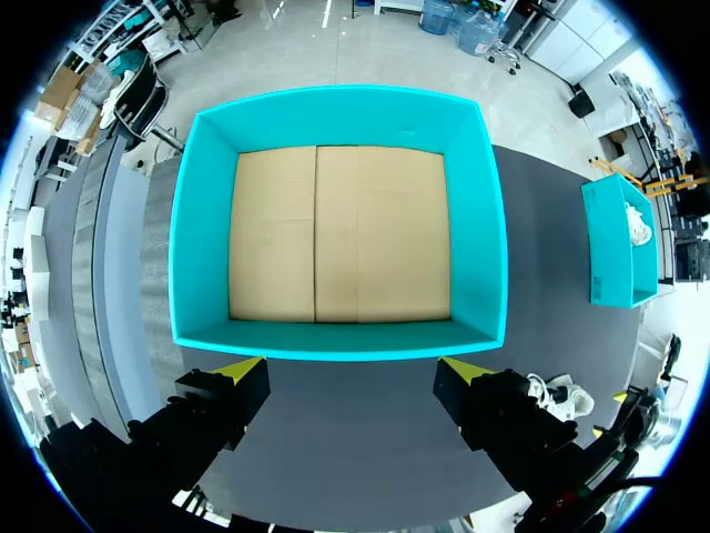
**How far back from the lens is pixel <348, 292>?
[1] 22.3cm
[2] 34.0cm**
2

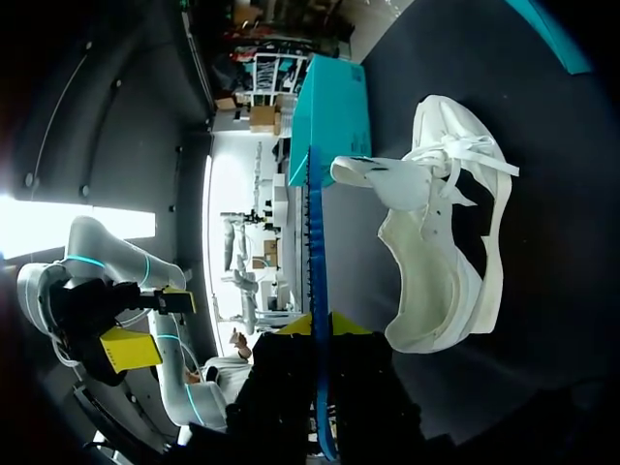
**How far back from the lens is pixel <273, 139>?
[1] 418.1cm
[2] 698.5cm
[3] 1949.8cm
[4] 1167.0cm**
1

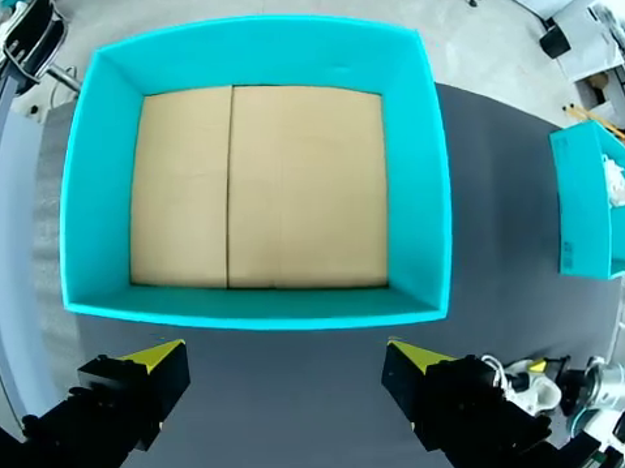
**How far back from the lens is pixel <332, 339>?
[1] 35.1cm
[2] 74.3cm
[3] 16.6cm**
1

